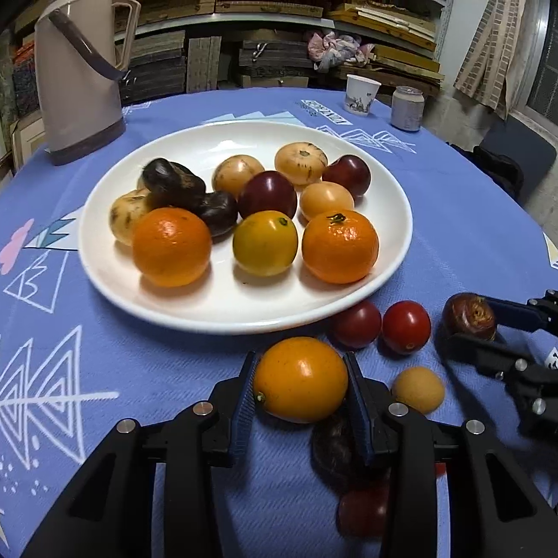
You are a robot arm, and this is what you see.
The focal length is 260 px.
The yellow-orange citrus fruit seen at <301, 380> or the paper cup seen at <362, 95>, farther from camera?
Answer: The paper cup
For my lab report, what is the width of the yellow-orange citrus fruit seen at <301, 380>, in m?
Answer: 0.036 m
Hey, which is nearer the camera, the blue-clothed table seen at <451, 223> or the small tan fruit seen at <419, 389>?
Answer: The small tan fruit
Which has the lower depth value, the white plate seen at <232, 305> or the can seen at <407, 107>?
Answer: The white plate
